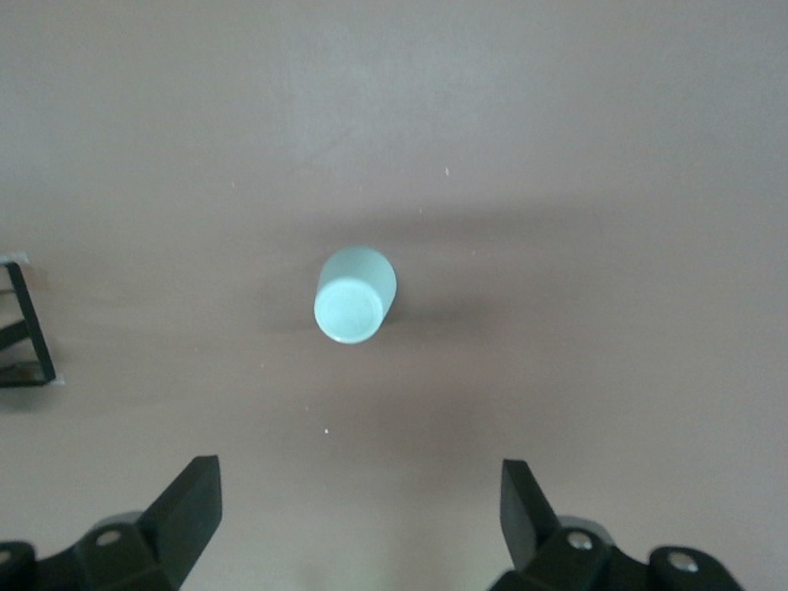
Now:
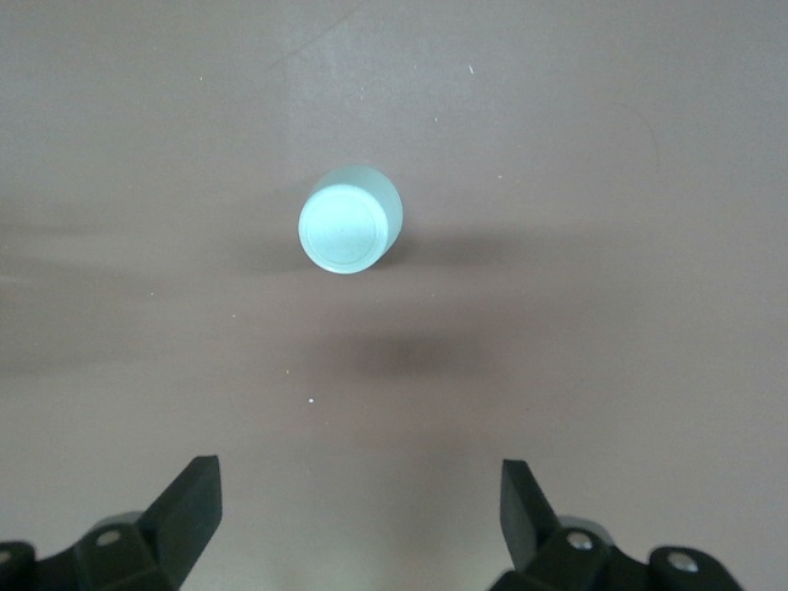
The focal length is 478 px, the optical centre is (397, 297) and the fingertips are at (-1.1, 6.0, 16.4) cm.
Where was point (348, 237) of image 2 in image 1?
[351, 317]
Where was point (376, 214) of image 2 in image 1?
[372, 299]
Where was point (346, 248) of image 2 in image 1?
[350, 324]
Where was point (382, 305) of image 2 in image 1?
[382, 356]
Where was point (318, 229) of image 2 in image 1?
[328, 311]
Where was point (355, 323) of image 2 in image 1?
[360, 370]
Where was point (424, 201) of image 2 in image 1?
[413, 272]
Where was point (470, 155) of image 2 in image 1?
[450, 237]
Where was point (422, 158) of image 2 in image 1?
[411, 239]
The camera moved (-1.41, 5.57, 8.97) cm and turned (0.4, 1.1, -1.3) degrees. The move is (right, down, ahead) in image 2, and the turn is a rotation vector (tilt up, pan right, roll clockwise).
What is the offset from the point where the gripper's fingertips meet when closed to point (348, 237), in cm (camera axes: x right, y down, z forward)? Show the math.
Match in image 1: (351, 317)
Lens distortion: small
With the camera's turn undone = (351, 317) rotated by (-0.4, -1.1, 1.3) degrees = (341, 319)
Shift in y = 319 - 237 = 82 px
Pixels from centre = 319 - 297 = 22 px
Depth = (focal length * move down - pixels from centre * move ahead) / shift = (478 * 5.57 - 22 * 8.97) / 82 = (2662.46 - 197.34) / 82 = 2465.12 / 82 = 30.1 cm
Right of the camera = (x - centre x) * depth / focal length = (348 - 397) * 30.1 / 478 = -3.1 cm
Down from the camera = (y - centre y) * depth / focal length = (237 - 297) * 30.1 / 478 = -3.8 cm
From the fingertips = (right, down, depth) - fingertips = (-3.1, -3.8, 30.1) - (-1.1, 6.0, 16.4) = (-2.0, -9.8, 13.7) cm
If I closed now, would that point be between the fingertips? no
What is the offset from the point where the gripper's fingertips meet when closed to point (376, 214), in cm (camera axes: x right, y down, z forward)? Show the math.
Match in image 1: (372, 299)
Lens distortion: small
With the camera's turn undone = (372, 299) rotated by (-0.4, -1.1, 1.3) degrees = (363, 302)
Shift in y = 302 - 214 = 88 px
Pixels from centre = 302 - 297 = 5 px
Depth = (focal length * move down - pixels from centre * move ahead) / shift = (478 * 5.57 - 5 * 8.97) / 88 = (2662.46 - 44.85) / 88 = 2617.61 / 88 = 29.7 cm
Right of the camera = (x - centre x) * depth / focal length = (376 - 397) * 29.7 / 478 = -1.3 cm
Down from the camera = (y - centre y) * depth / focal length = (214 - 297) * 29.7 / 478 = -5.2 cm
From the fingertips = (right, down, depth) - fingertips = (-1.3, -5.2, 29.7) - (-1.1, 6.0, 16.4) = (-0.2, -11.2, 13.3) cm
If I closed now, would that point be between the fingertips? no
